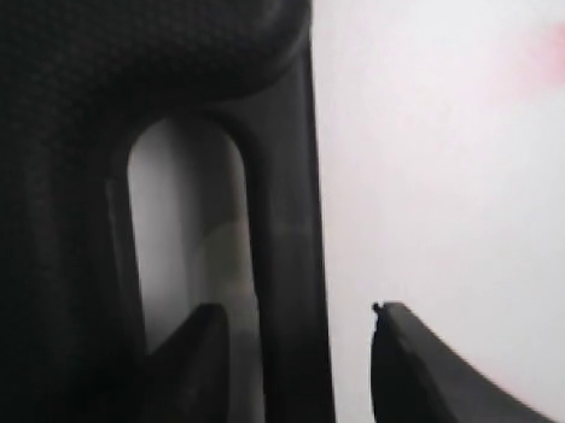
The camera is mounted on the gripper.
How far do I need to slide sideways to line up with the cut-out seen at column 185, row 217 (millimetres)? Left 29 millimetres
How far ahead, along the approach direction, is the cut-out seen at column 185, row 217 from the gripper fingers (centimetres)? 3.4 centimetres
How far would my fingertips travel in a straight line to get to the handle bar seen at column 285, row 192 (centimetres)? 3.8 centimetres
